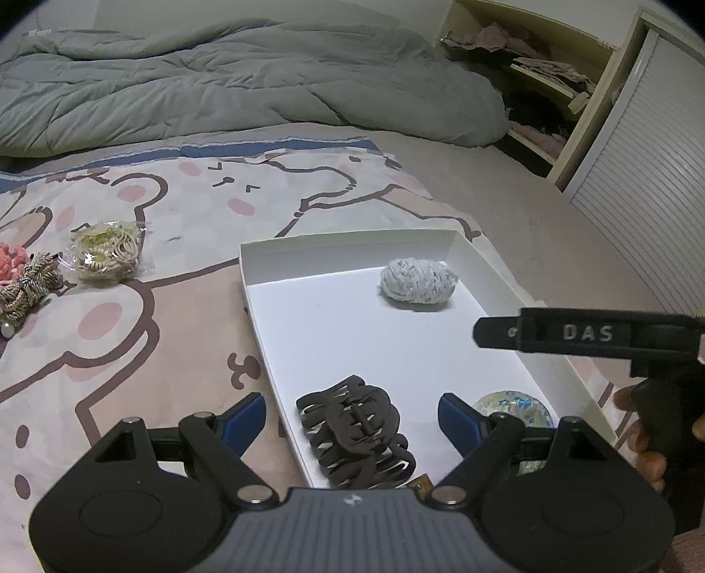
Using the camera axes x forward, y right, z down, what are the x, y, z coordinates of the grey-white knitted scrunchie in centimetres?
(32.1, 6.5, -4.1)
